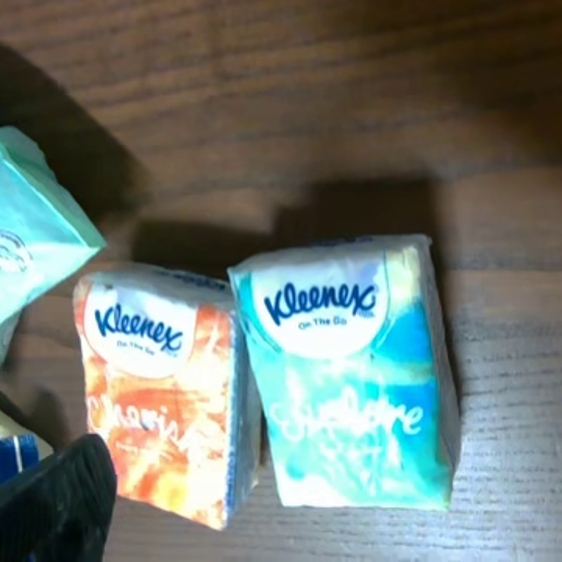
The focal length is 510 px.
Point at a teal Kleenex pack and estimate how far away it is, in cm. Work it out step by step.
Location: (353, 375)
Edge pixels: (326, 243), (373, 506)
Size in pixels = √((373 - 326)² + (506 - 243)²) = 267 px
True size ≈ 7.2 cm
Distance = focal length · true size / size in pixels = 510 · 7.2 / 267 = 13.8 cm
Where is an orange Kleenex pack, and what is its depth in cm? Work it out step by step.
Location: (158, 389)
Edge pixels: (155, 267), (185, 518)
Size in pixels = √((185 - 155)² + (518 - 267)²) = 253 px
True size ≈ 7.8 cm
Distance = focal length · true size / size in pixels = 510 · 7.8 / 253 = 15.7 cm
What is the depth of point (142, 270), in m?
0.154
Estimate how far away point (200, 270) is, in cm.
16.6
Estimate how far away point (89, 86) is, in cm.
15.9
